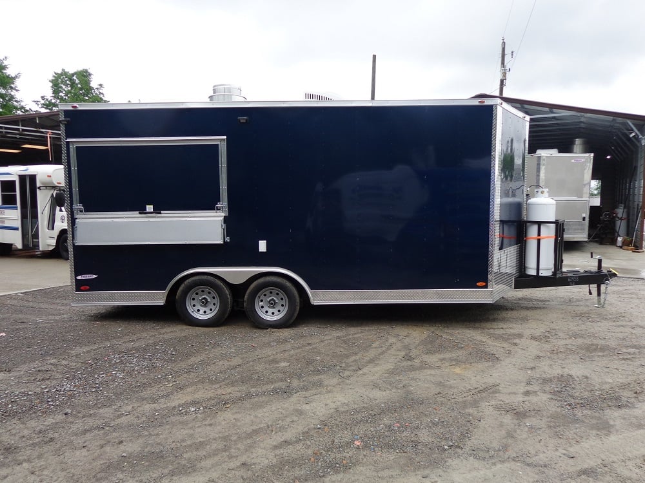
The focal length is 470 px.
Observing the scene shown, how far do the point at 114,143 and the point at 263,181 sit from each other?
1.97 metres

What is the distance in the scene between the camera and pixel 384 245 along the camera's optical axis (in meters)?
6.21

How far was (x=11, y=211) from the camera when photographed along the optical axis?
46.2 feet

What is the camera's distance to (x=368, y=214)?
20.3ft

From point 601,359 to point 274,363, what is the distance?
3573 millimetres

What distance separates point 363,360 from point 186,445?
2.25m

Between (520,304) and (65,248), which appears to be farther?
(65,248)

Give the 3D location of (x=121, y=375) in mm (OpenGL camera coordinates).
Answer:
(-2041, -1360, -4820)

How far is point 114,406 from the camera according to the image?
412 cm

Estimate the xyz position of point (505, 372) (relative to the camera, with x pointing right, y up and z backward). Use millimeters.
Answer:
(1868, -1341, -4848)

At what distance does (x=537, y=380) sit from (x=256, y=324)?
3.49 meters

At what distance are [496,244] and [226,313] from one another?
3.72 meters

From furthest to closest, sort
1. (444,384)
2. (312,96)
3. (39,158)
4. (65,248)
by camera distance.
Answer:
(39,158), (65,248), (312,96), (444,384)

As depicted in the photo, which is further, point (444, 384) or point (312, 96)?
point (312, 96)

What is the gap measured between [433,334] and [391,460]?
301 centimetres

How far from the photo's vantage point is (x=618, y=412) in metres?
3.94

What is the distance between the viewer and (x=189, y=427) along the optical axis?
3738 mm

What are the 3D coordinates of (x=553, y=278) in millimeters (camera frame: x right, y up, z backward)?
(3269, -526, -6727)

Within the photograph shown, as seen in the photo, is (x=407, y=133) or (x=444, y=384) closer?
(x=444, y=384)

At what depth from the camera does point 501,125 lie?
242 inches

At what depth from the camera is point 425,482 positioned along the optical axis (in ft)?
9.93

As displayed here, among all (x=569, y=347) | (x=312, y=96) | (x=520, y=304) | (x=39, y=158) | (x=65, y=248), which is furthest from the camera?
(x=39, y=158)

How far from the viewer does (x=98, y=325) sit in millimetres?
6633
